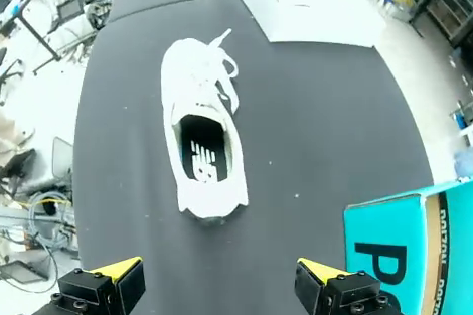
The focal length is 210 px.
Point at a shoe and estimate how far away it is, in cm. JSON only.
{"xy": [202, 138], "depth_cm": 26.5}
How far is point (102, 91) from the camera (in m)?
0.333
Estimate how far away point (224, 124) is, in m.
0.226
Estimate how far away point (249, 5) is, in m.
0.354
